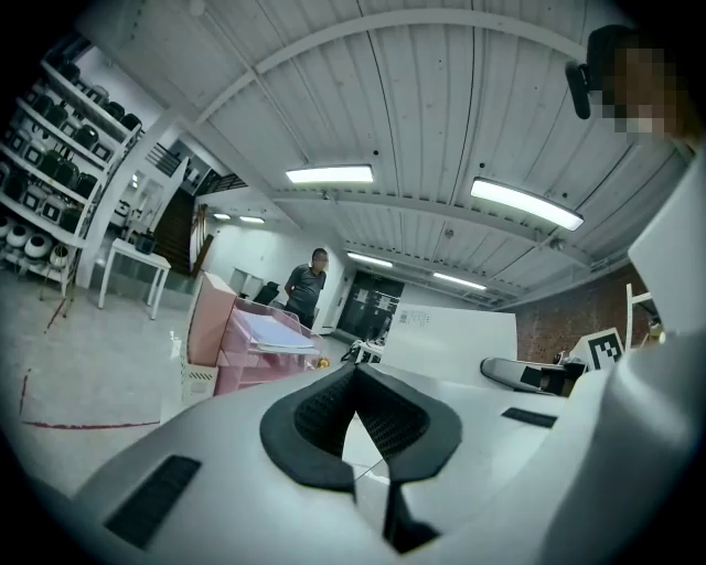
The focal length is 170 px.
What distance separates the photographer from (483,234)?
2180 millimetres

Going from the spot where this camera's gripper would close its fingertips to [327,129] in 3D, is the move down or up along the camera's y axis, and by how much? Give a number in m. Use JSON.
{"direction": "up", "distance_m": 1.787}

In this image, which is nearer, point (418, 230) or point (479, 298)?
point (418, 230)

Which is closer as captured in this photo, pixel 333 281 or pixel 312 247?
pixel 312 247

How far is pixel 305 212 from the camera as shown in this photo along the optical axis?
365.6cm

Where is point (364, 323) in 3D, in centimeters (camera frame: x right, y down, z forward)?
(31.0, 127.5, 490.9)

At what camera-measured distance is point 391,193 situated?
2246 mm

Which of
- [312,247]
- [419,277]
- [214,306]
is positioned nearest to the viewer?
[214,306]

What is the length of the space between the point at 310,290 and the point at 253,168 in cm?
265.6

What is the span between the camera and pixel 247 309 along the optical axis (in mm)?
566

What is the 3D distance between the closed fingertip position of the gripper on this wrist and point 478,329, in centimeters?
19.9

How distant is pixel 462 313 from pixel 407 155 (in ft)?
6.555

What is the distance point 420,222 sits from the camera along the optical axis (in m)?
2.631

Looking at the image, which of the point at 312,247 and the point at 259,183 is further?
the point at 312,247

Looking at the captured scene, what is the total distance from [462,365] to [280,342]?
40.2 centimetres

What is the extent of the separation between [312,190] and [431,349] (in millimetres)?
3217

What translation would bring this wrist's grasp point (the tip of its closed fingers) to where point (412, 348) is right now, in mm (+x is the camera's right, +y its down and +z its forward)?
(80, 48, 126)

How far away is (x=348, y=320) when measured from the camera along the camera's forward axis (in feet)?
16.595

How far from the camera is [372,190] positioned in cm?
231.1

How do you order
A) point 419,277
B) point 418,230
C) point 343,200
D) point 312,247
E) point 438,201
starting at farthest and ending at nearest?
point 419,277 > point 312,247 > point 418,230 > point 343,200 > point 438,201

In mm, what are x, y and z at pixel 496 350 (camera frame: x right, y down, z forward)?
(195, 95, 178)

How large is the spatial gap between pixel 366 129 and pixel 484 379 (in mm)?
2106

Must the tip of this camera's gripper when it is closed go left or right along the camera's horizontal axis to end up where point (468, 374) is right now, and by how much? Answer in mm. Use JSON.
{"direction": "right", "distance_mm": 144}

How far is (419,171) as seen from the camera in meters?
1.692

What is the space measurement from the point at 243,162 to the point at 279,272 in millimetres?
2506

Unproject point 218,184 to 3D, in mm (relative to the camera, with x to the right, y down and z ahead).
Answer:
(-4630, -3319, 4297)

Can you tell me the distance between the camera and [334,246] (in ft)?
14.077
